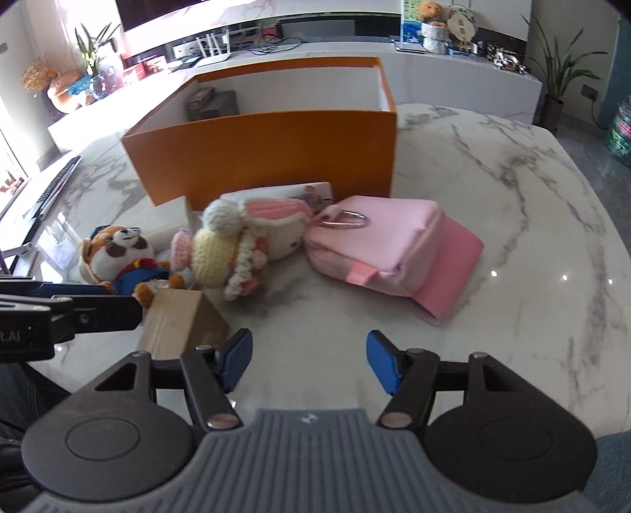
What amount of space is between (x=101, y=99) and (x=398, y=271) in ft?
7.424

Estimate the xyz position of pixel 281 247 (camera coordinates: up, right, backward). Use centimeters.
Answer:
(1.5, -2.5, -25.5)

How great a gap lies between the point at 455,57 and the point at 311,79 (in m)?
1.275

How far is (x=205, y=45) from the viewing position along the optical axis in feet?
4.317

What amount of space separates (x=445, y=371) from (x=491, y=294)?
20.1cm

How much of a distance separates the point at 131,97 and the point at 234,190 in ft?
5.876

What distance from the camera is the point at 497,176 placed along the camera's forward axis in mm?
343

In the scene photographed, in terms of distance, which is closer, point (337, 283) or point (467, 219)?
point (337, 283)

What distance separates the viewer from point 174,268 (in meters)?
0.226

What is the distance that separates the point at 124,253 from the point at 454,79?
1579 mm

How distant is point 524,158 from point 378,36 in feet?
4.663

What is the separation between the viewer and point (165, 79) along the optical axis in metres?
1.316

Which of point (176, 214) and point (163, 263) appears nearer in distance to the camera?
point (163, 263)

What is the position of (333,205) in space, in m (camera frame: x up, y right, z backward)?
(0.061, 0.024, -0.296)

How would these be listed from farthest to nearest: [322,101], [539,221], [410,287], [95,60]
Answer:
1. [95,60]
2. [322,101]
3. [539,221]
4. [410,287]

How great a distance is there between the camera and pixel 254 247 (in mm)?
235

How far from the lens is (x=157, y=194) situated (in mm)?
331

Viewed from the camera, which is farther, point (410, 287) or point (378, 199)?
point (378, 199)

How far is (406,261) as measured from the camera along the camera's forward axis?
0.196 metres

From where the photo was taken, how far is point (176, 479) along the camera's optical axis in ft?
0.116

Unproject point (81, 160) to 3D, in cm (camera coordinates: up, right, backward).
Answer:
(26.0, -57.2, -54.1)

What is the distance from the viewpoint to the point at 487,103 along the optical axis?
46.85 inches

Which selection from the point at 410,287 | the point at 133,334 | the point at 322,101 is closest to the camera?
the point at 410,287
